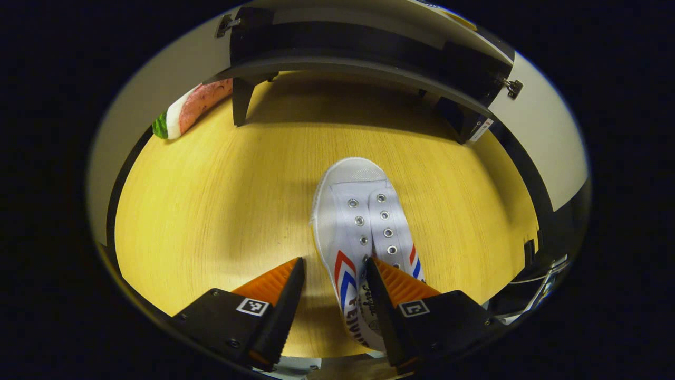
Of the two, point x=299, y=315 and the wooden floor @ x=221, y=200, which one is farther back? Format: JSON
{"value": "wooden floor @ x=221, y=200"}
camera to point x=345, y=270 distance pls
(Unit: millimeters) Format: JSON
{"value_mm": 124}
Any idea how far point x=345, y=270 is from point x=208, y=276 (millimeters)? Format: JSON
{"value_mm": 152}
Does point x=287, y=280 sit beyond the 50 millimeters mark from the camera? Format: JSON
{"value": true}
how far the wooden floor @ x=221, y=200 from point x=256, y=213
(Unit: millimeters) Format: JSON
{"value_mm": 51}
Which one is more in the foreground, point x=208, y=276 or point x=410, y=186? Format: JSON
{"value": "point x=208, y=276"}
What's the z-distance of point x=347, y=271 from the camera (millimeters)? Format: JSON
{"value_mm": 124}
